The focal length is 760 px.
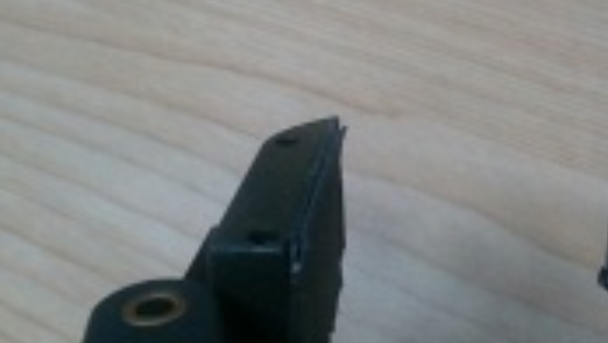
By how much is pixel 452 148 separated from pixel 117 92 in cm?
7.2

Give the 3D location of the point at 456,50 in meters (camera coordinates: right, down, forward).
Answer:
(0.034, -0.027, 0.164)

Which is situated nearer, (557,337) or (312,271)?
(312,271)

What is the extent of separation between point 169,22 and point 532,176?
0.293 feet

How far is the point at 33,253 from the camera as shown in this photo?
0.15 m

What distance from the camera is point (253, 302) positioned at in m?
0.07

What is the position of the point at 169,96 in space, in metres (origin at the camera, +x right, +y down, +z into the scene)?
(-0.028, -0.016, 0.165)

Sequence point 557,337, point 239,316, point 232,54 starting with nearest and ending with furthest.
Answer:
point 239,316 → point 557,337 → point 232,54

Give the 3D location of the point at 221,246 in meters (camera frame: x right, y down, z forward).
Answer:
(-0.008, 0.007, 0.075)

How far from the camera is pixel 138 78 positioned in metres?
0.17

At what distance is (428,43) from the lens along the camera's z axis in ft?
0.55

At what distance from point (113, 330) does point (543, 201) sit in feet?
0.31

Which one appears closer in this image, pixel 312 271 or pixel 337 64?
pixel 312 271

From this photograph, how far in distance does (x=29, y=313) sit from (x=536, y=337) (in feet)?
0.29

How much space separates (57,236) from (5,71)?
4.7 centimetres

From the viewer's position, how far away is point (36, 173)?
15.7 centimetres

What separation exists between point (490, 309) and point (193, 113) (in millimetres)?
73

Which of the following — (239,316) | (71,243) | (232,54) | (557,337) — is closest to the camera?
(239,316)

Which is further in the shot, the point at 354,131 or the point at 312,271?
the point at 354,131

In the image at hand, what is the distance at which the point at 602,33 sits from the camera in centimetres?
16.3

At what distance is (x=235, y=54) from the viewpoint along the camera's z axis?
170mm

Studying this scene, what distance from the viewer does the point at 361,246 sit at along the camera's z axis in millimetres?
140

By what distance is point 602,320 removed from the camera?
0.413 ft
